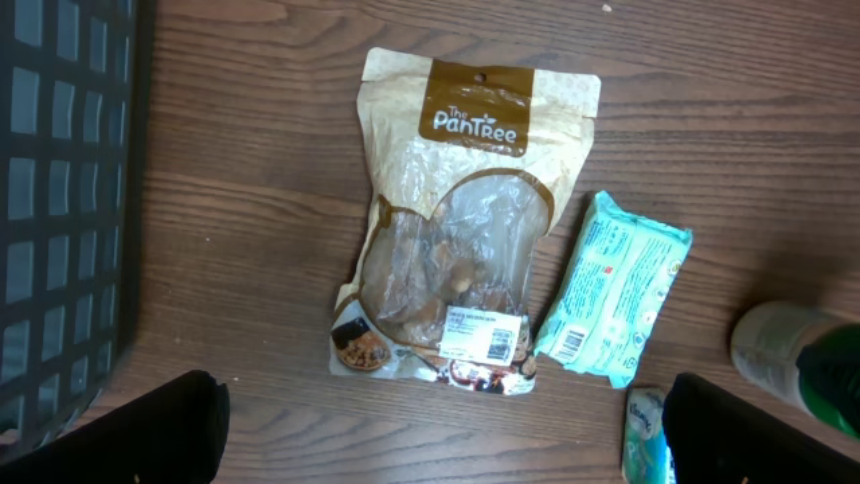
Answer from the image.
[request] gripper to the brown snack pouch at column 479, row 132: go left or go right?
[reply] Right.
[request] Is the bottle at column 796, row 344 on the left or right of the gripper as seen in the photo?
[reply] The bottle at column 796, row 344? right.
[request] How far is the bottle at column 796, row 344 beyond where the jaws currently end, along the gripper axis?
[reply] 14.5 cm forward.
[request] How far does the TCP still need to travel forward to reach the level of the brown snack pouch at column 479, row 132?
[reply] About 21.0 cm along the axis.
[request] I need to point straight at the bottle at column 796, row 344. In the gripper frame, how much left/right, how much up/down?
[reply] The gripper should go 22.9 cm right and 10.4 cm down.
